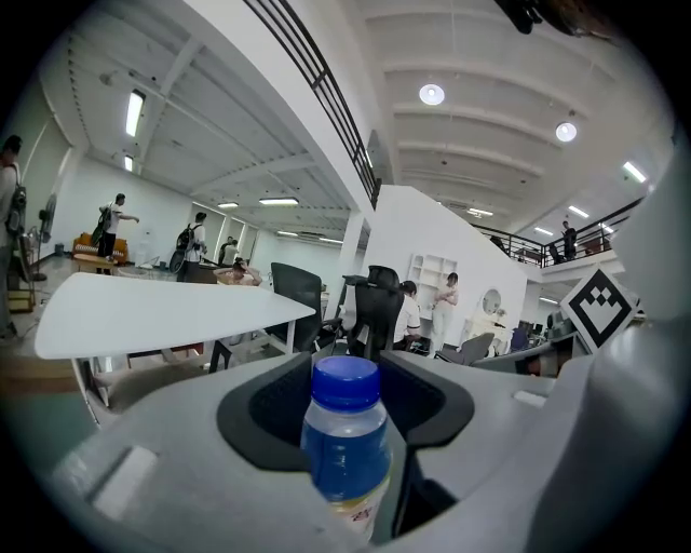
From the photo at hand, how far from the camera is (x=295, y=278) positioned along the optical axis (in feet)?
3.51

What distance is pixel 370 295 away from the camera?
1.35 metres

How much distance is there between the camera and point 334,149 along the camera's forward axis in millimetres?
1842

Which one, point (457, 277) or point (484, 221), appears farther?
point (484, 221)

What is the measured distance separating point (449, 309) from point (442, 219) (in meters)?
2.08

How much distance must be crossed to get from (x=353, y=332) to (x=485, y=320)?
10.643 ft

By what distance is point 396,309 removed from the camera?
3.852ft

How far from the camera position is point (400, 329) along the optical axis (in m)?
1.32

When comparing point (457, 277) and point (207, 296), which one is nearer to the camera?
point (207, 296)

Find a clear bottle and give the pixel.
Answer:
(347, 439)

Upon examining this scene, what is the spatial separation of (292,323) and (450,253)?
3.55m

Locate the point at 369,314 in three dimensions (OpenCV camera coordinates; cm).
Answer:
(20.7, 35.4, 136.1)

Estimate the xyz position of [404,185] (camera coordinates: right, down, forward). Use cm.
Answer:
(273.5, -411.7, 682.8)

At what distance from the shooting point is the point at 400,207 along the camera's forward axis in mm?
3790

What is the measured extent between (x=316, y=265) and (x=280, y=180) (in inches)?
127.93

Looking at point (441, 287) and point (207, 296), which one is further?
point (441, 287)

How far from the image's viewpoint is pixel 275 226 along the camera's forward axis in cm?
536.7

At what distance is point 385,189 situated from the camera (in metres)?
4.01
